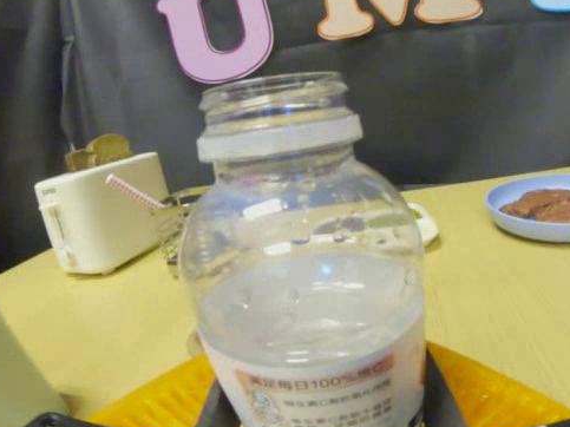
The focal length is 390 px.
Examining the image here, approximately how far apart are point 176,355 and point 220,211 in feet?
0.804

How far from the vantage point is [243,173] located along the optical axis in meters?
0.094

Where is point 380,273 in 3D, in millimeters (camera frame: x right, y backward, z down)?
(22, -89, 16)

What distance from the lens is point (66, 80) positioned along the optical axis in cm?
95.9

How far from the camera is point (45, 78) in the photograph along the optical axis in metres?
0.908

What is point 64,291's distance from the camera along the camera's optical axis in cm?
48.8

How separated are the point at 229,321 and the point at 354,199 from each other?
0.153 ft

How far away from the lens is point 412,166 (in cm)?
75.2

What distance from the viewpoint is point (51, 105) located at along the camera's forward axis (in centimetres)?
93.6

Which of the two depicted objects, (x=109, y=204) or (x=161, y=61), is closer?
(x=109, y=204)

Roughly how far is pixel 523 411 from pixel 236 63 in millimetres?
882

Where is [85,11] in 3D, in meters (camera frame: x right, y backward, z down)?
(-0.640, -0.912, -0.686)

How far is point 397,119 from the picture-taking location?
0.732 metres

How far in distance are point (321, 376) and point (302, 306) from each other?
2.1 centimetres

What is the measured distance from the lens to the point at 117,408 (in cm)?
9.5

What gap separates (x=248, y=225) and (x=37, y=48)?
120.6 centimetres

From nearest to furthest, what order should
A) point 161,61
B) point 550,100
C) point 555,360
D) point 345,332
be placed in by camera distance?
point 345,332 < point 555,360 < point 550,100 < point 161,61

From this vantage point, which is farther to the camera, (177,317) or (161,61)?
(161,61)

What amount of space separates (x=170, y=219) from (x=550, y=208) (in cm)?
45.4

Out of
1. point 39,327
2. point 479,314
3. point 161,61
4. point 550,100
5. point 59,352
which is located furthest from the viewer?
point 161,61

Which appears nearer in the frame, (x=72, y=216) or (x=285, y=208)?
(x=285, y=208)

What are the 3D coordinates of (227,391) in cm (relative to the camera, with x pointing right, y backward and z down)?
(-1.9, -10.6, 6.2)

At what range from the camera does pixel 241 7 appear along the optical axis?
30.06 inches
